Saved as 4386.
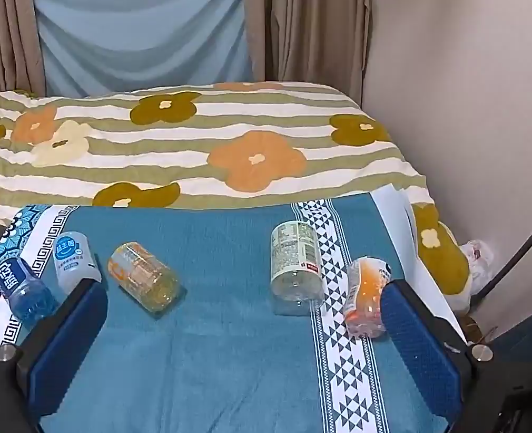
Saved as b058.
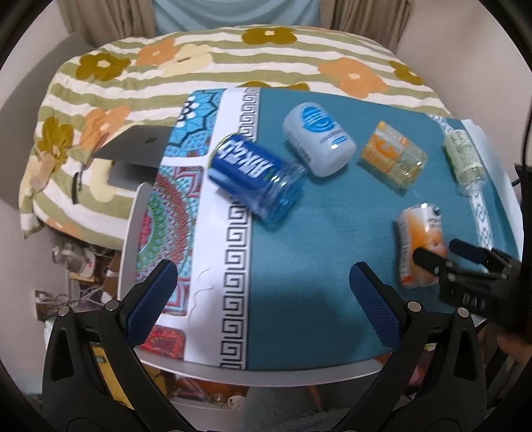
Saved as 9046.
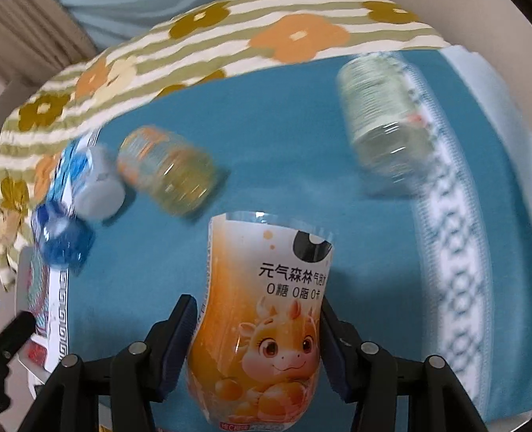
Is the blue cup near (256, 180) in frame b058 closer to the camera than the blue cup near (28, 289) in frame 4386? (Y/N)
Y.
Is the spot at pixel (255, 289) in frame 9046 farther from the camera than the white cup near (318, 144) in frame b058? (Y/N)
N.
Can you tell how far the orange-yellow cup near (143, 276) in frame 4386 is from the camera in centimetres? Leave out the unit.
35.3
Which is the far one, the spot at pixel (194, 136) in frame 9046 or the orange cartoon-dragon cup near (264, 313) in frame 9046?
spot at pixel (194, 136) in frame 9046
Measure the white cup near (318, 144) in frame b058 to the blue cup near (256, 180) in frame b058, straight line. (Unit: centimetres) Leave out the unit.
7.9
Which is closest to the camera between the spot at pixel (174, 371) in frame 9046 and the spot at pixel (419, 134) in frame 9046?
spot at pixel (174, 371) in frame 9046
